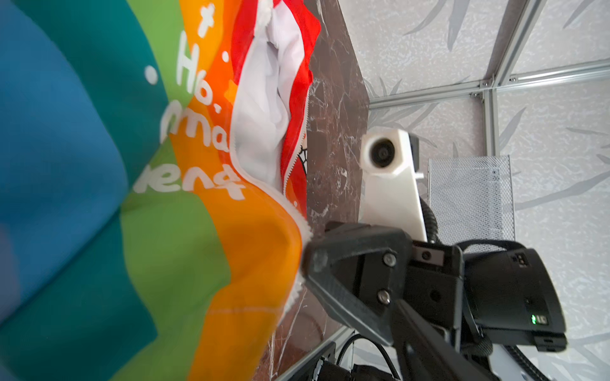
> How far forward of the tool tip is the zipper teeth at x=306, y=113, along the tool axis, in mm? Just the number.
260
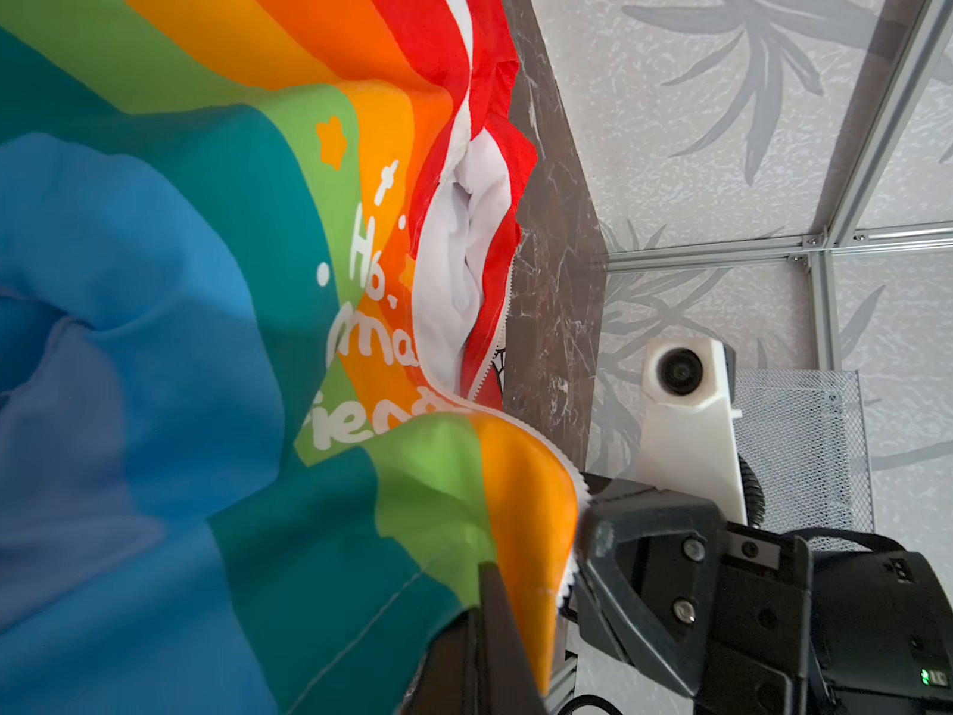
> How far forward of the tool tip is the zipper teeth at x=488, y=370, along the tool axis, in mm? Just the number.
237
